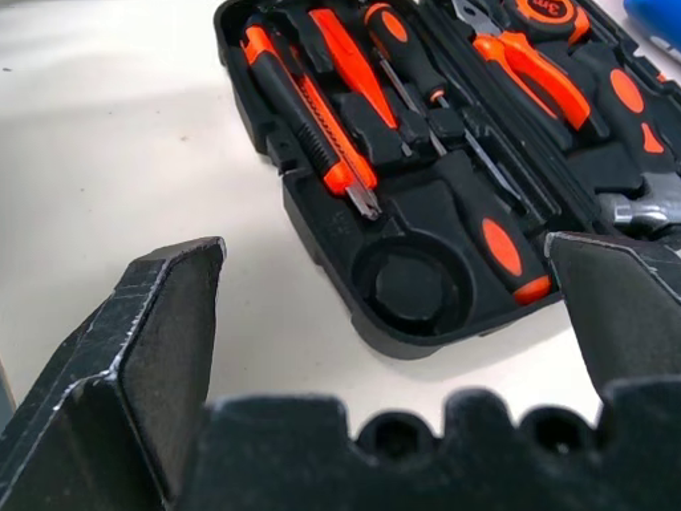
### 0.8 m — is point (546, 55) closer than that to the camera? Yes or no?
Yes

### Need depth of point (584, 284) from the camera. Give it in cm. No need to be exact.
9 cm, roughly.

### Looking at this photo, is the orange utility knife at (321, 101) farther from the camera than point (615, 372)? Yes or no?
Yes

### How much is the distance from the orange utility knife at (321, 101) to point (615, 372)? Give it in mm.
I get 237 mm.

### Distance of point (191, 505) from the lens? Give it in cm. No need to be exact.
5 cm from the camera.

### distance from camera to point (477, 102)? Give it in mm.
312 mm from the camera.

